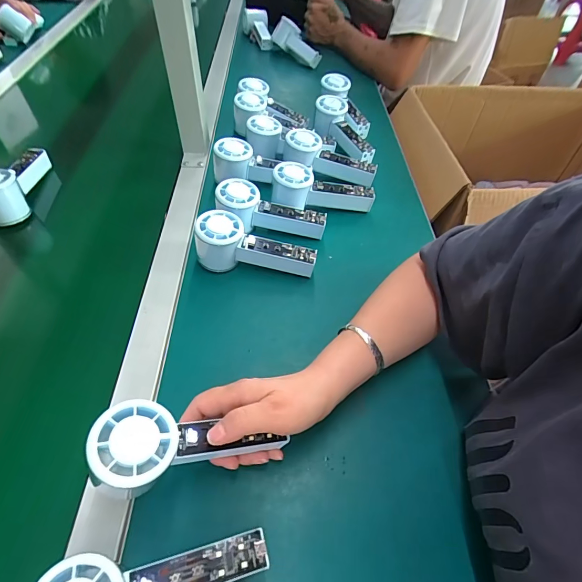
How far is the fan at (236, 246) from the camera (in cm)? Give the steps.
Endpoints: (194, 243), (317, 251)
Actual size ≈ 15.9 cm
Size in the image = √((317 - 194)² + (251 - 243)²) = 123 px
Focal length ≈ 360 px
Distance = focal length · actual size / size in the image = 360 · 15.9 / 123 = 46.5 cm
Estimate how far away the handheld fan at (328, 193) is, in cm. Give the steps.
Endpoints: (272, 175), (373, 203)
Actual size ≈ 15.5 cm
Size in the image = √((373 - 272)² + (203 - 175)²) = 105 px
Distance = focal length · actual size / size in the image = 360 · 15.5 / 105 = 53.1 cm
